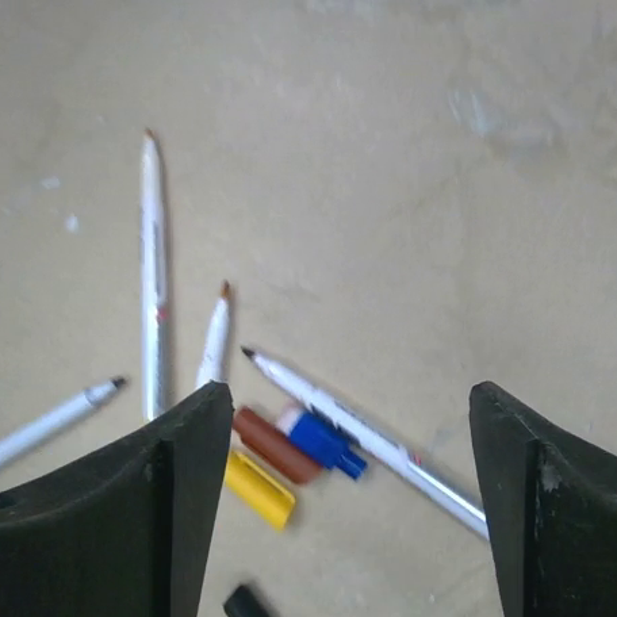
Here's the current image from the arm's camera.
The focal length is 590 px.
[request] Please estimate the fingertips' distance from the white pen @ column 4, row 452.
A: 33cm
B: 19cm
[reply] B
[request] how far do the fingers have to go forward to get to the cap @ column 310, row 432
A: 13cm
B: 7cm
C: 3cm
[reply] C
[request] Does the end effector need a leftward or rightward shift to align with the cap @ column 310, row 432?
A: right
B: left
[reply] B
